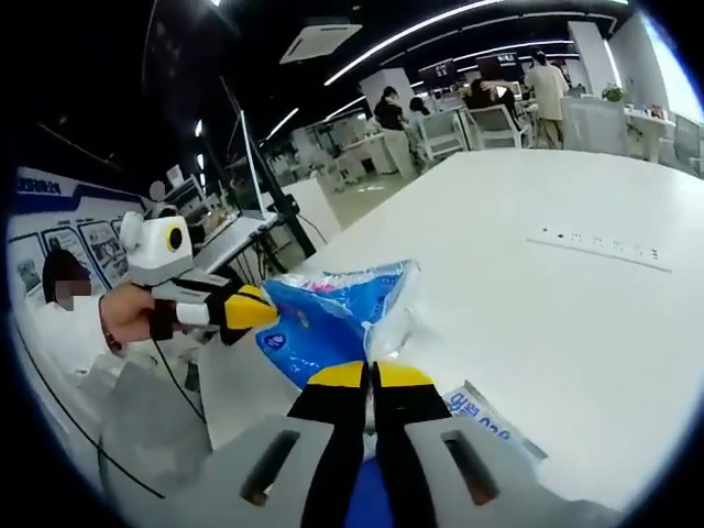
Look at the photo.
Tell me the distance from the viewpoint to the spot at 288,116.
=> ~14.2 ft
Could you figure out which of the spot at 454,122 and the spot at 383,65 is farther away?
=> The spot at 383,65
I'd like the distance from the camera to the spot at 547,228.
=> ~1.0 ft
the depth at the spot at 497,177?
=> ~1.8 ft
